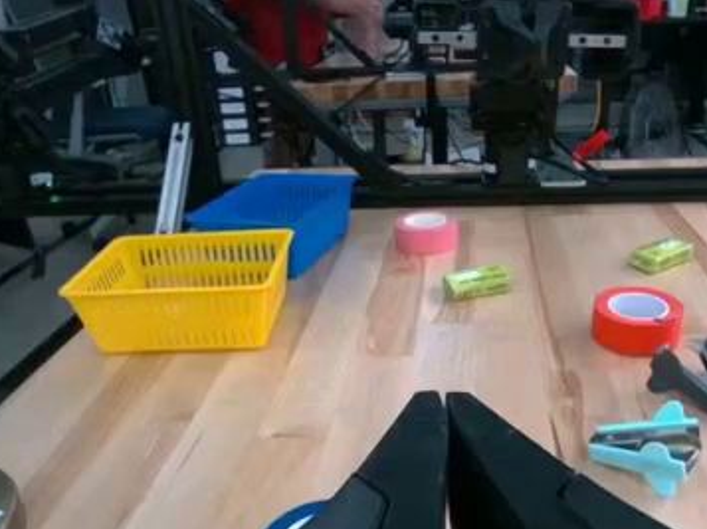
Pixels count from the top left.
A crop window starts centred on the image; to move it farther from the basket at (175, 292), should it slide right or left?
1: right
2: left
1
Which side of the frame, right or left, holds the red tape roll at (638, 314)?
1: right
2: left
1
